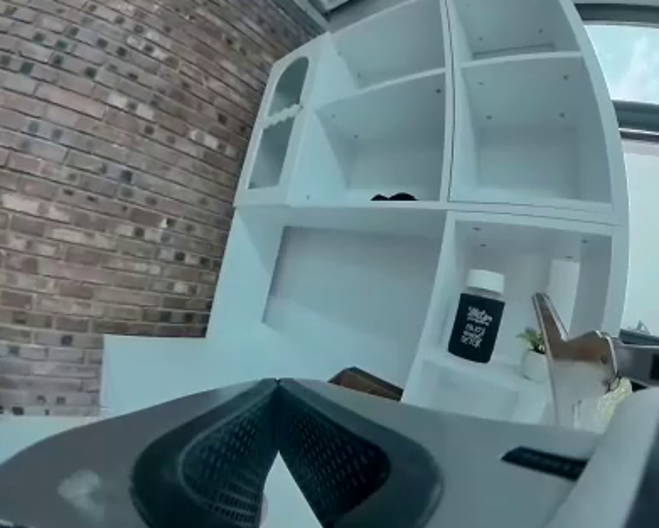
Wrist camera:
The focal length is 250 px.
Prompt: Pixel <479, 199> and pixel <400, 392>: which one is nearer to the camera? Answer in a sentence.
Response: Of pixel <479, 199> and pixel <400, 392>, the lower depth value goes to pixel <479, 199>.

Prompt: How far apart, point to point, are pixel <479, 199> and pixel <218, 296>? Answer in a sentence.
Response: The segment joining pixel <479, 199> and pixel <218, 296> has a length of 31.4 inches.

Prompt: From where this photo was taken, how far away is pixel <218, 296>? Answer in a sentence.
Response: The camera sees pixel <218, 296> at a depth of 32.7 inches.

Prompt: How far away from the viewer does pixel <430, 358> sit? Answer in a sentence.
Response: The depth of pixel <430, 358> is 16.5 inches.

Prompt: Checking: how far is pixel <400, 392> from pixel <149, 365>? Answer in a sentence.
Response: The direct distance between pixel <400, 392> and pixel <149, 365> works out to 24.4 inches.

